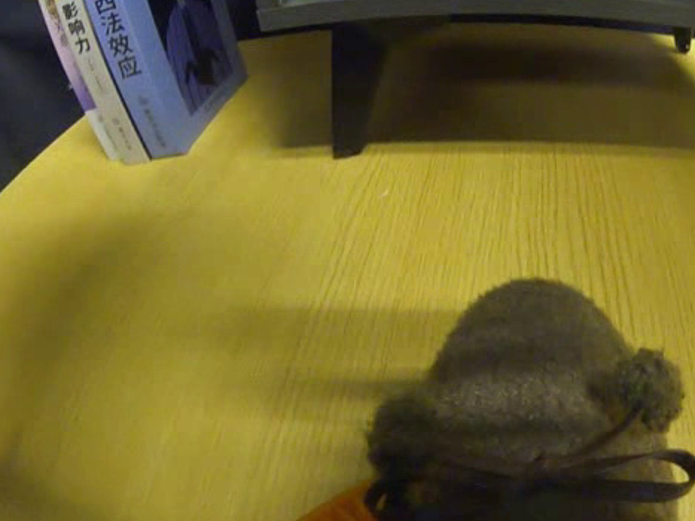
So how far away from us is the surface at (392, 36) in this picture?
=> Approximately 27.7 cm.
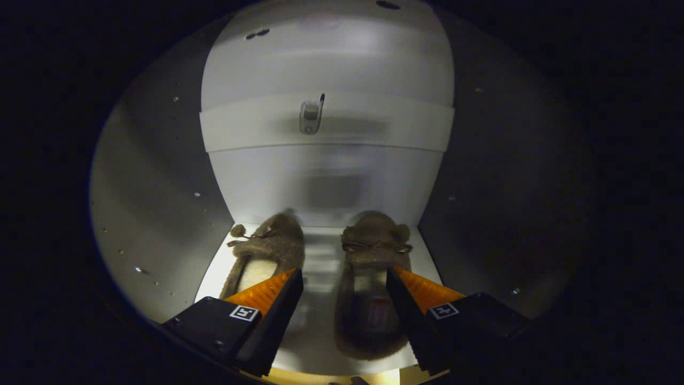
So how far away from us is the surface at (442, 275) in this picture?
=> Approximately 20.7 cm.
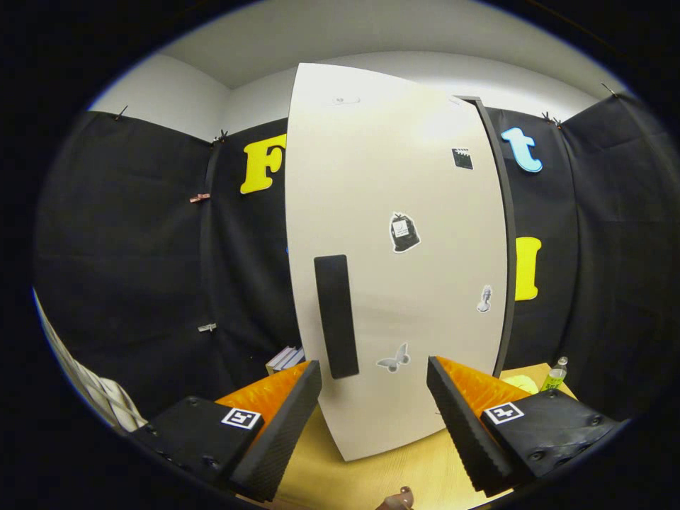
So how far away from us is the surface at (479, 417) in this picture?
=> Approximately 5.7 cm.
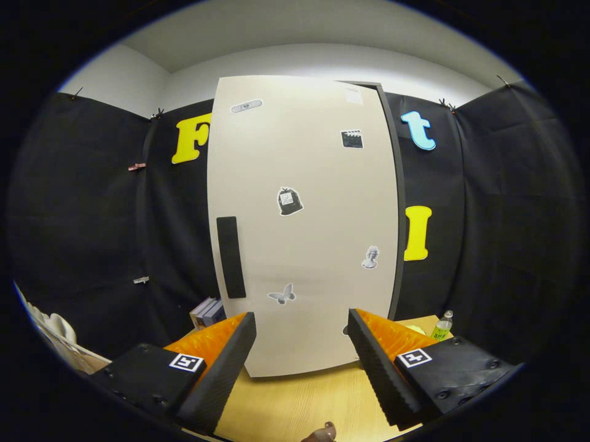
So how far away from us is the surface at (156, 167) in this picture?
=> Approximately 83.6 cm.
